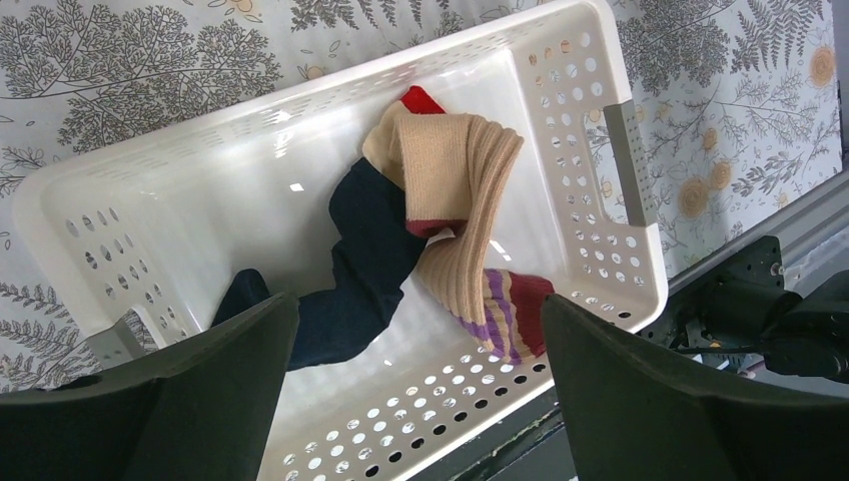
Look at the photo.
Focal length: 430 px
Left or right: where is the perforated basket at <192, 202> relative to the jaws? In the photo, the perforated basket is found to the left of the gripper.
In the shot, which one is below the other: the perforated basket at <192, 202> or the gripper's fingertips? In the shot, the gripper's fingertips are below the perforated basket at <192, 202>.
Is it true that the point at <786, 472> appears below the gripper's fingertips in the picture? Yes.
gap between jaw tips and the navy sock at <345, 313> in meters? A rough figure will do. The separation between the fingertips and the navy sock at <345, 313> measures 0.10 meters.
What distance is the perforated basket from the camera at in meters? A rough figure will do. The distance from the camera to the perforated basket comes out to 0.25 meters.
